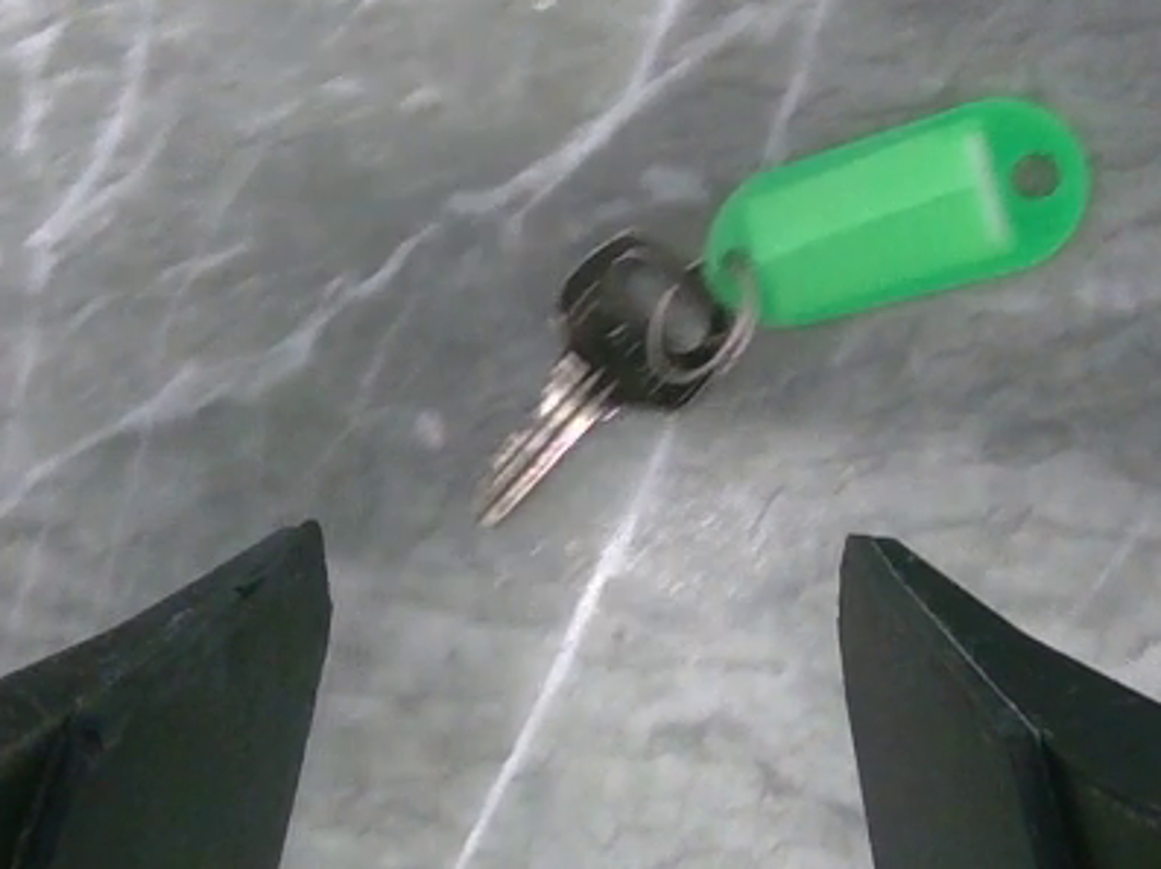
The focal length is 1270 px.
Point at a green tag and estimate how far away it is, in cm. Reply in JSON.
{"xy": [925, 209], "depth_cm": 16.2}
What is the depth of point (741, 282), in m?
0.17
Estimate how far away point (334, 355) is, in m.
0.20
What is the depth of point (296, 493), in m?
0.21
